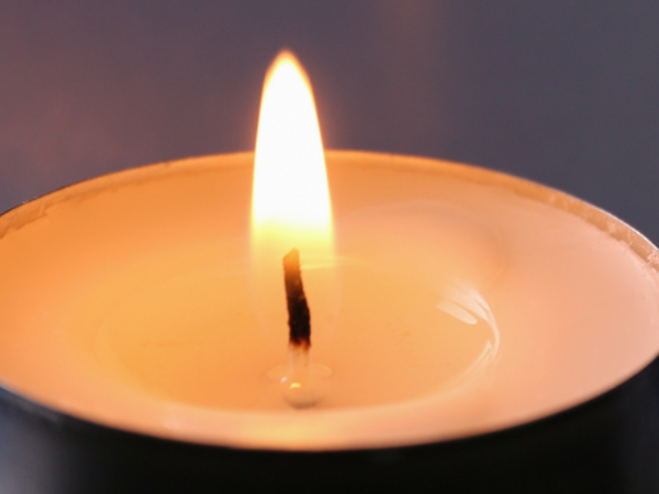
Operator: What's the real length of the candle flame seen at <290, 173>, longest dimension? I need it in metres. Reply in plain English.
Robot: The longest visible dimension of the candle flame seen at <290, 173> is 0.013 metres.
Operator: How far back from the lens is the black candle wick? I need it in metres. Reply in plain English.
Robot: The black candle wick is at a depth of 0.192 metres.
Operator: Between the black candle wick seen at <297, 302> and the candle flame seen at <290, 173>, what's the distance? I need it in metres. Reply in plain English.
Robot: The distance from the black candle wick seen at <297, 302> to the candle flame seen at <290, 173> is 0.008 metres.
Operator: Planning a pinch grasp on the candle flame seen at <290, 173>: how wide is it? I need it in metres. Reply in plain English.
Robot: To grasp the candle flame seen at <290, 173>, the gripper must open about 0.004 metres.
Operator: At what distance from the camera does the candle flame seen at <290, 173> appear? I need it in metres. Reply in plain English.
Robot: From the lens, the candle flame seen at <290, 173> is about 0.196 metres away.
